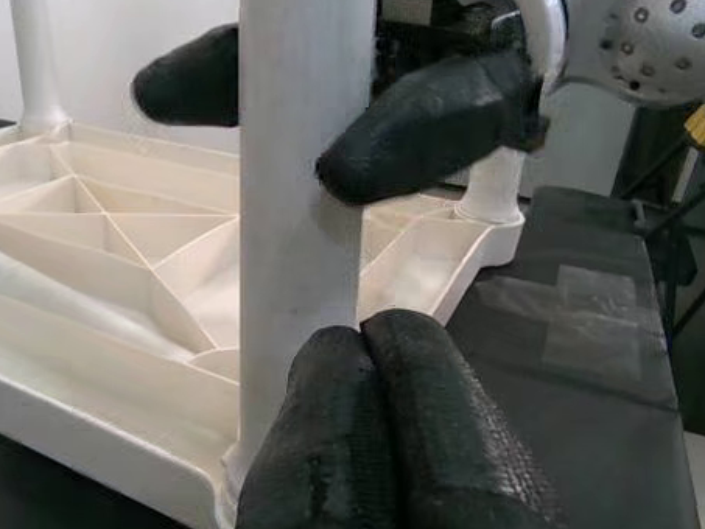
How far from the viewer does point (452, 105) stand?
0.14 meters

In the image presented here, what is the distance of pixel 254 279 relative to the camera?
0.534ft

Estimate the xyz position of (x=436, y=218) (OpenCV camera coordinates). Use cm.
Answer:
(6.0, -3.2, 46.2)

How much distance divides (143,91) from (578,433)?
10.10 inches

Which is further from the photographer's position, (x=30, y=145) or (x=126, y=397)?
(x=30, y=145)

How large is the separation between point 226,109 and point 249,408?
8.8 cm

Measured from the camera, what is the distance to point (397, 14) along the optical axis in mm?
184

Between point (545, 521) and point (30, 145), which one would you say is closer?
point (545, 521)

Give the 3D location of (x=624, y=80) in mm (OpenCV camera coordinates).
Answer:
(103, -70, 248)

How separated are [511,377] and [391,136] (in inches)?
10.10

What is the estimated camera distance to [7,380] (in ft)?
0.78

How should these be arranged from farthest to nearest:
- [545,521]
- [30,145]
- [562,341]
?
[30,145] > [562,341] > [545,521]

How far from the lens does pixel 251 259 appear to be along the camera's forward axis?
0.16m

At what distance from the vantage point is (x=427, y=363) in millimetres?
75

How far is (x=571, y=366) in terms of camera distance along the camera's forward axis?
371 mm

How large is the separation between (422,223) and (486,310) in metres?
0.08

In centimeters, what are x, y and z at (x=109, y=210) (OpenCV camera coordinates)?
(-17.9, -3.9, 46.2)

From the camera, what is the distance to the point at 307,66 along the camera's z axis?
0.14 metres

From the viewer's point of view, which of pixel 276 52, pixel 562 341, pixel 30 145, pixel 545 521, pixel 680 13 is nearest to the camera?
pixel 545 521

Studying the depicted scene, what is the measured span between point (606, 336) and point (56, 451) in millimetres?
320

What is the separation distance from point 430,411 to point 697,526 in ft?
0.85

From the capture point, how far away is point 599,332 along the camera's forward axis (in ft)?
1.34

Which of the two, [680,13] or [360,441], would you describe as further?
[680,13]
